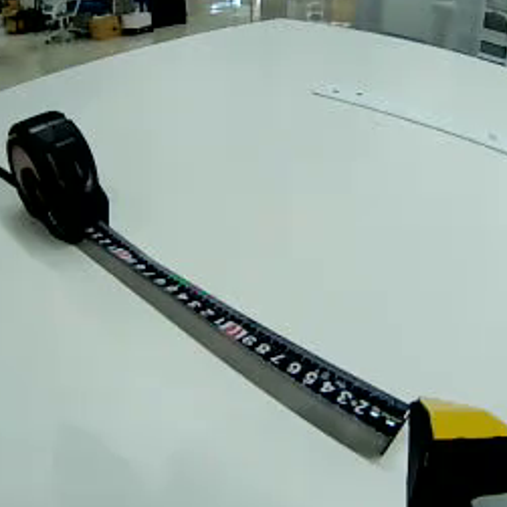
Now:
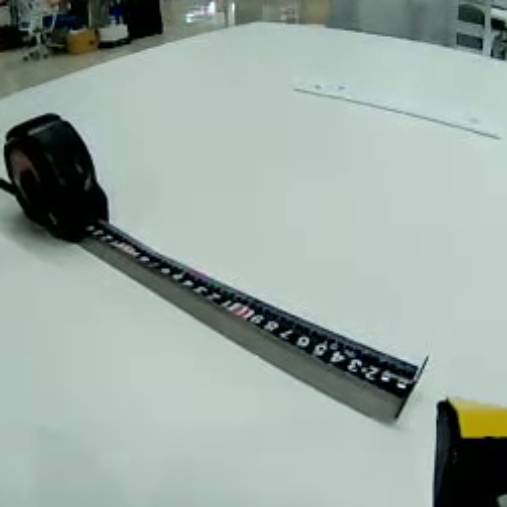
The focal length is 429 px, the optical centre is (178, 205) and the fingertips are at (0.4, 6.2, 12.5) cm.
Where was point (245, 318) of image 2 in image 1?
[237, 338]
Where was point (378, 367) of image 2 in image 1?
[368, 401]
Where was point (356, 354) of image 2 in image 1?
[347, 385]
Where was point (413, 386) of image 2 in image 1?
[401, 425]
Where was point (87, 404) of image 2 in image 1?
[72, 415]
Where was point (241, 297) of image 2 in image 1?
[235, 316]
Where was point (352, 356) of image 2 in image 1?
[342, 387]
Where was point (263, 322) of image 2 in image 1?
[255, 344]
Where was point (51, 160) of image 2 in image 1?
[51, 160]
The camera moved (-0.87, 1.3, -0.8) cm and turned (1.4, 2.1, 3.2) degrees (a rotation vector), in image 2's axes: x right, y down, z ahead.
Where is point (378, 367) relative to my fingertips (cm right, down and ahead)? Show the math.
Same point in image 1: (368, 401)
Lens distortion: too large to triangulate
Depth by eye ≈ 18.0 cm
Right of the camera ≈ 9.6 cm
Down from the camera ≈ 7.8 cm
Offset = (right, down, depth) − fingertips = (9.6, 7.8, 18.0) − (0.4, 6.2, 12.5) = (9.2, 1.6, 5.5) cm
If I closed now, would that point be between the fingertips? no
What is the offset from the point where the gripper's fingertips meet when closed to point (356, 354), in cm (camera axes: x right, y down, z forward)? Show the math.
Same point in image 1: (347, 385)
Lens distortion: too large to triangulate
Depth by eye ≈ 18.9 cm
Right of the camera ≈ 8.7 cm
Down from the camera ≈ 7.3 cm
Offset = (right, down, depth) − fingertips = (8.7, 7.3, 18.9) − (0.4, 6.2, 12.5) = (8.3, 1.1, 6.4) cm
If I closed now, would that point be between the fingertips? no
